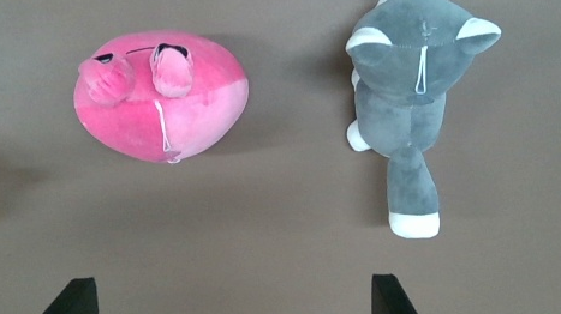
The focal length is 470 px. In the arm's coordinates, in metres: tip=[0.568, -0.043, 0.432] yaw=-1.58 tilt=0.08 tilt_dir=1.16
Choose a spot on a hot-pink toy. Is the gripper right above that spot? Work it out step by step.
Hot-pink toy: at (160, 95)
Where the gripper would land: (278, 132)
Gap right in the image ≈ -0.104 m
Gap up in the image ≈ 0.057 m
Image right, in the arm's axes = (cos(yaw), sin(yaw)) = (cos(-1.58), sin(-1.58)) = (-0.009, -1.000)
Image up, in the arm's axes = (-sin(yaw), cos(yaw)) = (1.000, -0.009)
Move = gap right × image right + gap up × image up = -0.104 × (-0.009, -1.000) + 0.057 × (1.000, -0.009) = (0.058, 0.103) m
Goal = tip + move = (0.568, -0.043) + (0.058, 0.103) = (0.626, 0.060) m
Distance to move = √(0.058² + 0.103²) = 0.118 m
Lined up (within 0.02 m)? 0.118 ≥ 0.02, so no
